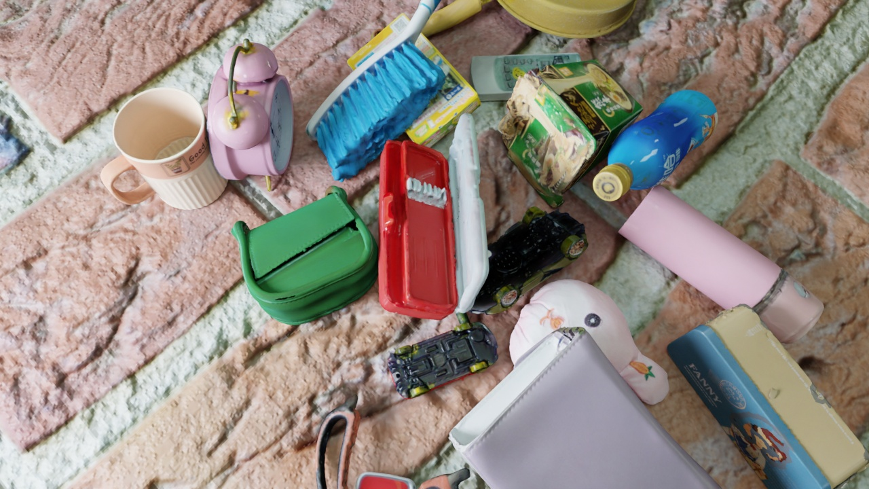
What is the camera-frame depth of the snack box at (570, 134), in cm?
66.8
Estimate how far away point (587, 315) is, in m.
0.571
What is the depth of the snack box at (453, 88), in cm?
70.3
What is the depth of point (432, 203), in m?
0.552
